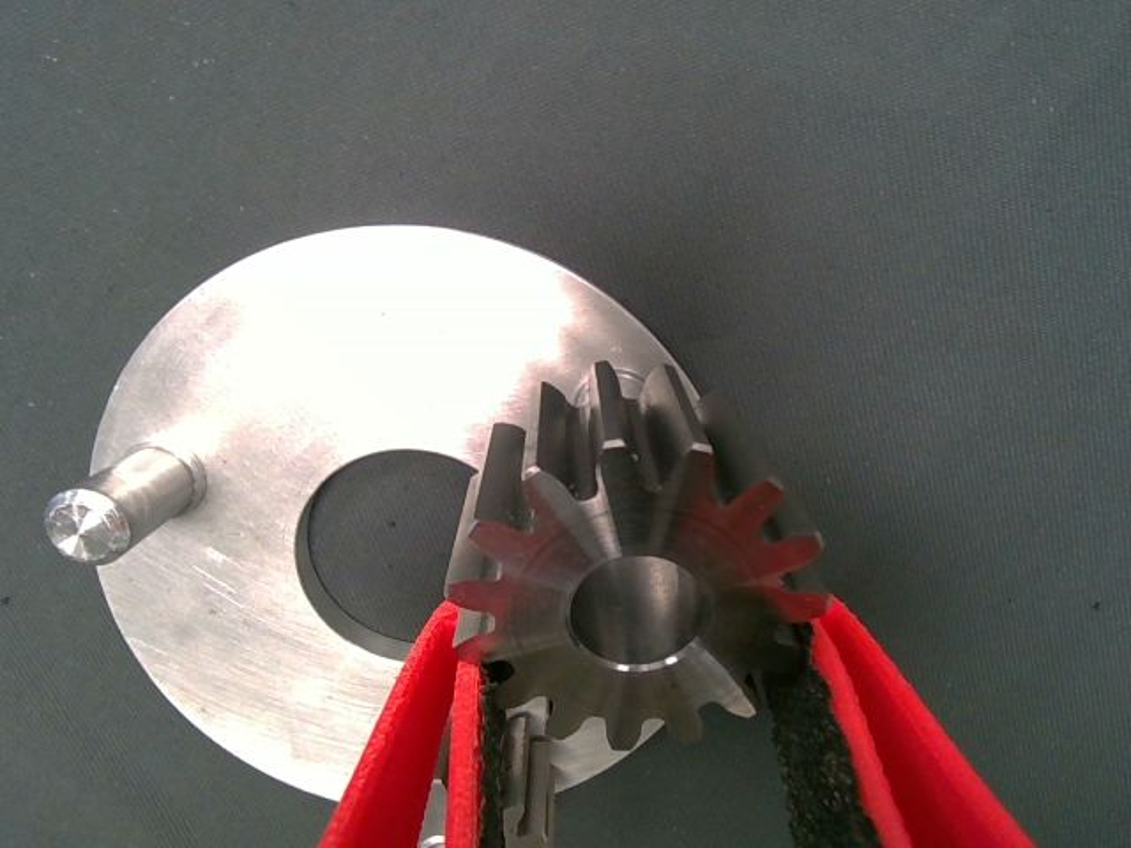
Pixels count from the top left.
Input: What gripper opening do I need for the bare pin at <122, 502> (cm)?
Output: around 1.4 cm
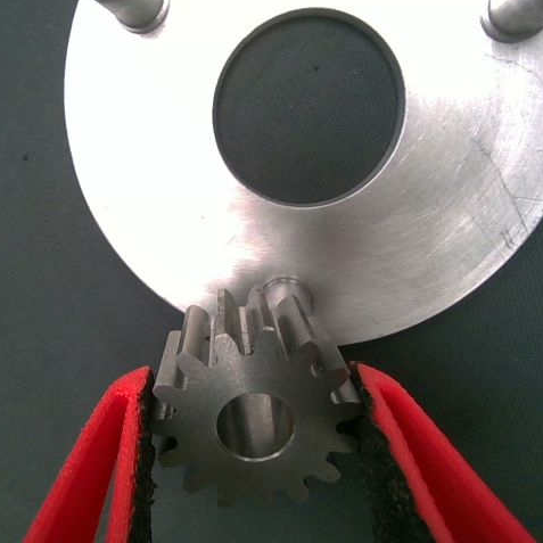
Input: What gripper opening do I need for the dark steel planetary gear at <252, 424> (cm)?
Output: around 3.8 cm
